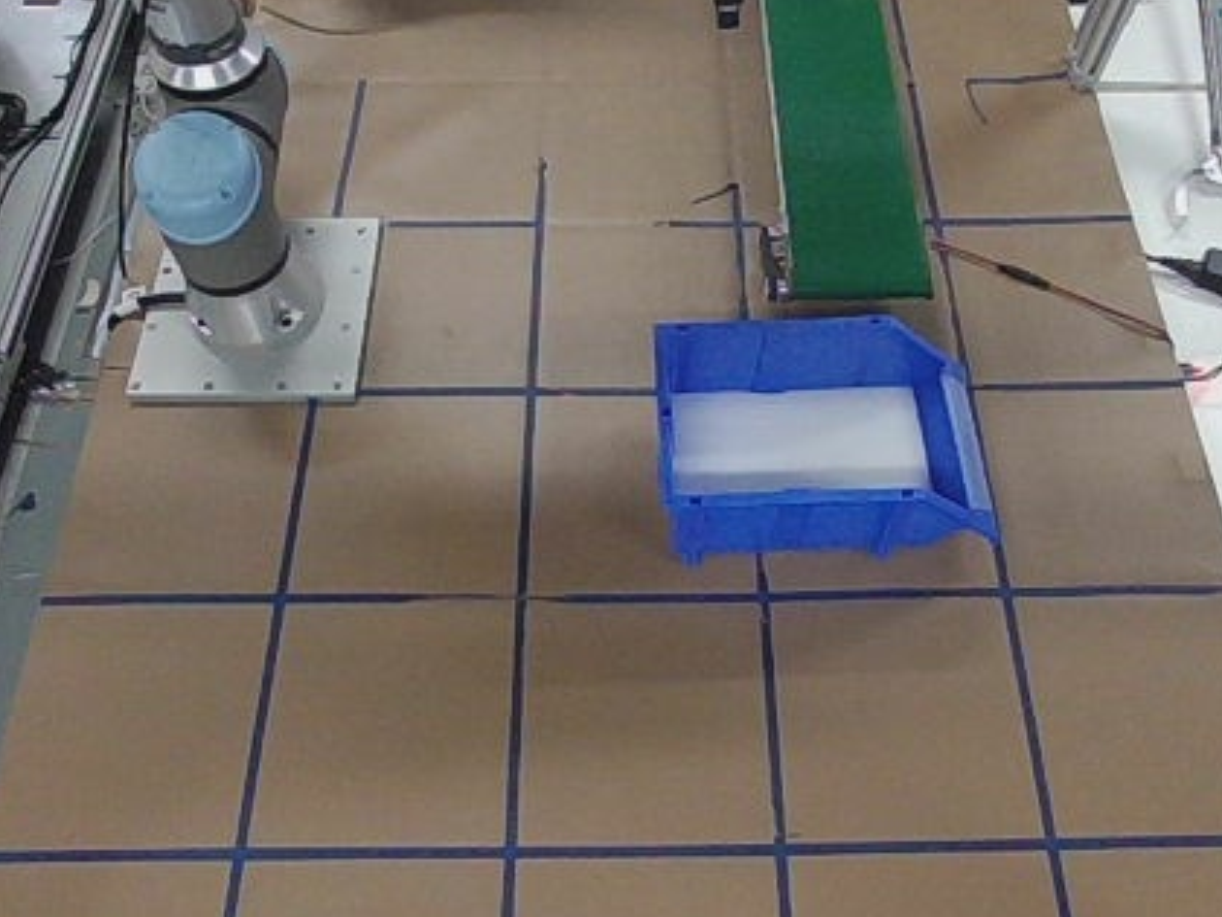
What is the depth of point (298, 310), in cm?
118.7
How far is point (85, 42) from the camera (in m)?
2.43
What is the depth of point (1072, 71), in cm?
138.6
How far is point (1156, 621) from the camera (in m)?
1.04
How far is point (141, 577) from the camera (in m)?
1.07
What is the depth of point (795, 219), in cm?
120.9
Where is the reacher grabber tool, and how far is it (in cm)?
(1217, 167), 142.0 cm
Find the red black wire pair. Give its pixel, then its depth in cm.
(1016, 275), 125.3 cm
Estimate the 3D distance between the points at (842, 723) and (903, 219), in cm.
56.4
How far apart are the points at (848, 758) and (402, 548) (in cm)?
47.9
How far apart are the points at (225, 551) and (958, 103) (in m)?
1.05
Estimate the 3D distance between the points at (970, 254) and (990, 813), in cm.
63.9
